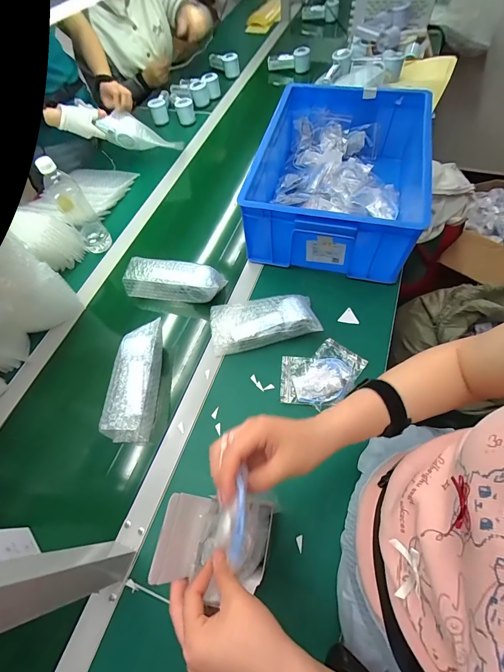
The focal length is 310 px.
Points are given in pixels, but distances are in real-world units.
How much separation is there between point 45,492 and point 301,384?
0.584 m

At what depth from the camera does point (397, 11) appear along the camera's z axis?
0.977 metres

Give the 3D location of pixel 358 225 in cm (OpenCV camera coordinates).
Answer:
(18.9, -19.7, 55.4)

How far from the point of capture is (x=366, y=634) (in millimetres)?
353

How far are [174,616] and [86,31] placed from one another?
4.353 ft

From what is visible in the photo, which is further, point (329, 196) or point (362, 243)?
point (329, 196)

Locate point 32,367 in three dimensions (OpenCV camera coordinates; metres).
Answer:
(-0.456, 0.065, 0.647)

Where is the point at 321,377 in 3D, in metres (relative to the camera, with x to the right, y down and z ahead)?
(0.126, 0.074, 0.564)

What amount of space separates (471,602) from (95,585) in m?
0.392

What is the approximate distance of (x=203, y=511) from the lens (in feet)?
1.030

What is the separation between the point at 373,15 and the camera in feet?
3.452

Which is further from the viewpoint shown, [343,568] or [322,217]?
[322,217]

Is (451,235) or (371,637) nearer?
(371,637)

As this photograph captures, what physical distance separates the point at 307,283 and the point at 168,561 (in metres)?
0.550

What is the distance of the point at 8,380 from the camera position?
615 mm

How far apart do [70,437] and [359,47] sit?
1.454 metres

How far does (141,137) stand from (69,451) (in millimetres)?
824

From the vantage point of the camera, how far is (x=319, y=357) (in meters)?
0.588

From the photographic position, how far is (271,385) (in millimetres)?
579

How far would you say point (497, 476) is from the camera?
199 millimetres

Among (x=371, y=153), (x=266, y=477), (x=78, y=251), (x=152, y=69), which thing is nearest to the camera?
(x=266, y=477)

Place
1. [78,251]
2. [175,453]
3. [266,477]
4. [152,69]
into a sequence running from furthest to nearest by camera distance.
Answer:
1. [152,69]
2. [78,251]
3. [175,453]
4. [266,477]

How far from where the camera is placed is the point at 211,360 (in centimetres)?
60.5
